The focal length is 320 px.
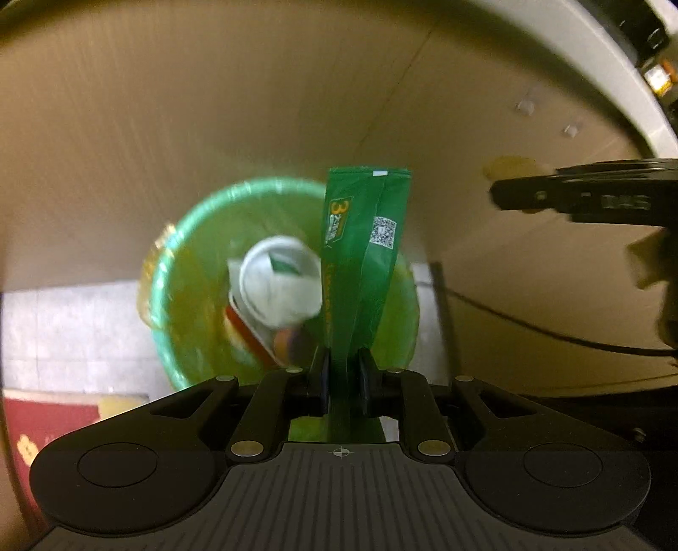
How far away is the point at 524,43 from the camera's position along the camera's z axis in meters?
0.191

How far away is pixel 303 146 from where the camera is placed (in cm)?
32.9

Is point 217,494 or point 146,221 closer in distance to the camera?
point 217,494

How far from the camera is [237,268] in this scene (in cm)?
49.8

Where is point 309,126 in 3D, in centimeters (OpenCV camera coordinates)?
(-3.1, -15.4, 29.9)

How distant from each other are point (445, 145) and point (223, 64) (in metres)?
0.273

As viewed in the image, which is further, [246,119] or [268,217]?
[268,217]

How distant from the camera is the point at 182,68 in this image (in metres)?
0.187

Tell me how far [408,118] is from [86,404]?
97.4 cm

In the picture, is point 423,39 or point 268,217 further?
point 268,217

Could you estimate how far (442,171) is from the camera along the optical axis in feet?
1.361

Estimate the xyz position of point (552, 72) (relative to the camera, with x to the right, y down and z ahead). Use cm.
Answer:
(22.0, -21.3, 22.1)

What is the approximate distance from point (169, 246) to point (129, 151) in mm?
114

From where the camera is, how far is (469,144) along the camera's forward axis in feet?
1.162

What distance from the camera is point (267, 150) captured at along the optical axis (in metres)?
0.325

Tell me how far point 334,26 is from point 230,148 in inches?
6.81

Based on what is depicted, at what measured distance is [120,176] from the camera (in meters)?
0.291
